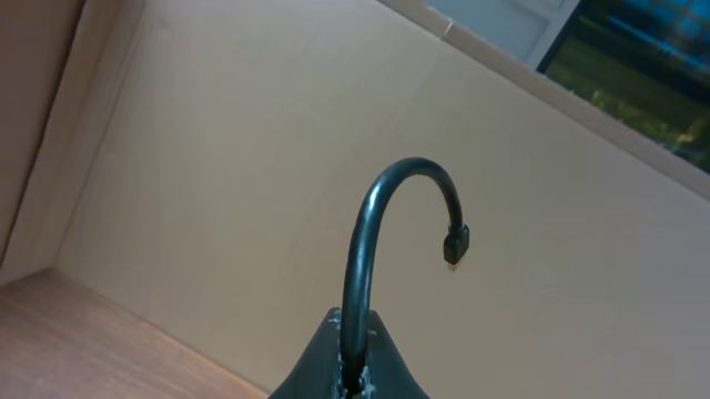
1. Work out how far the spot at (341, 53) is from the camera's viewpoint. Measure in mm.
The depth is 595 millimeters.
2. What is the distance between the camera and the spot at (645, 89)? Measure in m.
The depth is 2.376 meters.
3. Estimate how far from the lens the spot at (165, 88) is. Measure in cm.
I'd estimate 64.5 centimeters.
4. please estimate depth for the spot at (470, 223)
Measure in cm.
Approximately 62.4 centimeters.
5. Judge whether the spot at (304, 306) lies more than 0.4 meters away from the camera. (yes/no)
yes
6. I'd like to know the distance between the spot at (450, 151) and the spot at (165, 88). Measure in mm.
About 519 millimeters.
